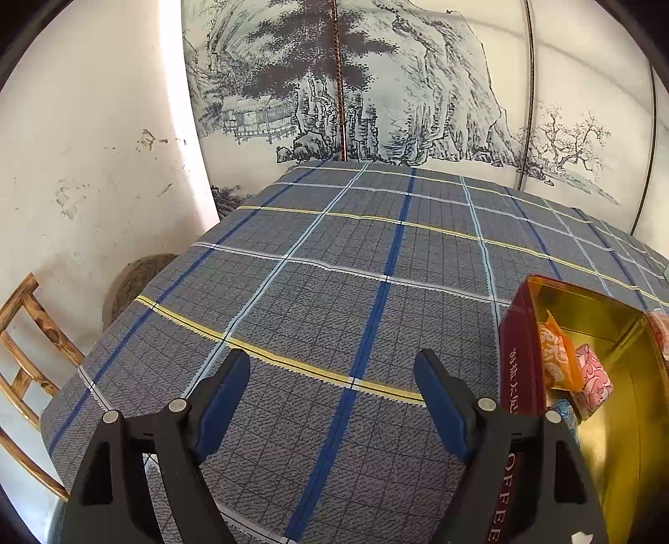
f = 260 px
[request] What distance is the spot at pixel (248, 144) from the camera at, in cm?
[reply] About 66.9 centimetres.
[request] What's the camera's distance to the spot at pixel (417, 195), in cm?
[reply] About 38.1 centimetres.
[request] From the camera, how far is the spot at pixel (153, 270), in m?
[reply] About 0.669 metres.
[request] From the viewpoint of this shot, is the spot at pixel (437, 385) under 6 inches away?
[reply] Yep.
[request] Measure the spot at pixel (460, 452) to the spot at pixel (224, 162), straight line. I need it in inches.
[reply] About 35.5 inches.
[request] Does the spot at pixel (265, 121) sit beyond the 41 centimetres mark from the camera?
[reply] Yep.
